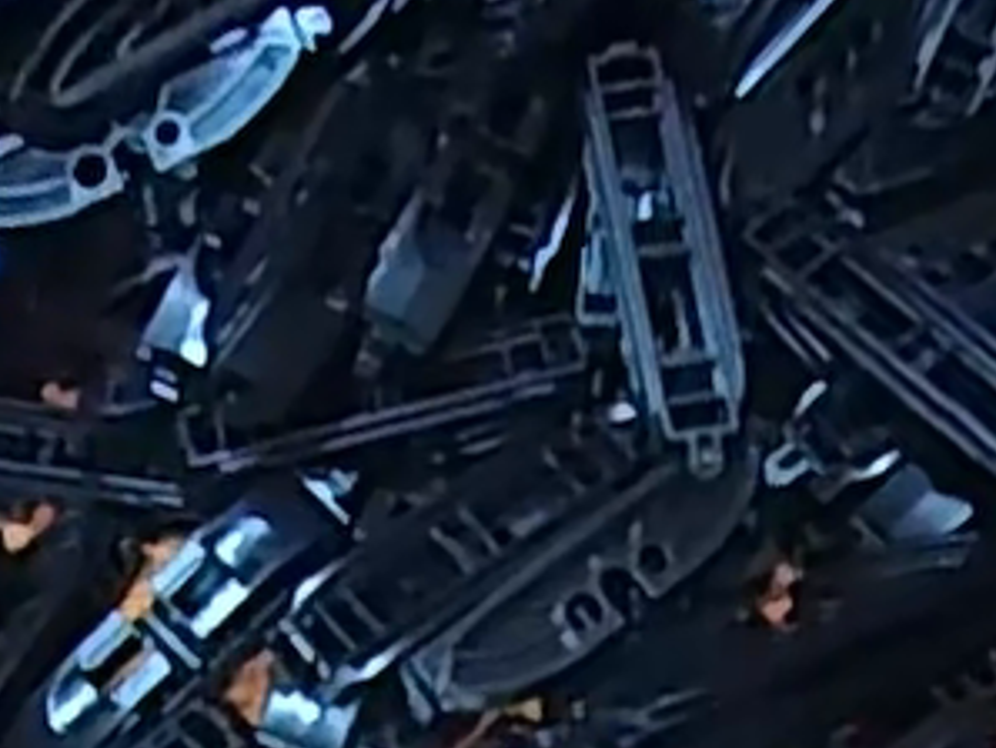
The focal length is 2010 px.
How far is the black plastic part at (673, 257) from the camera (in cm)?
35.6
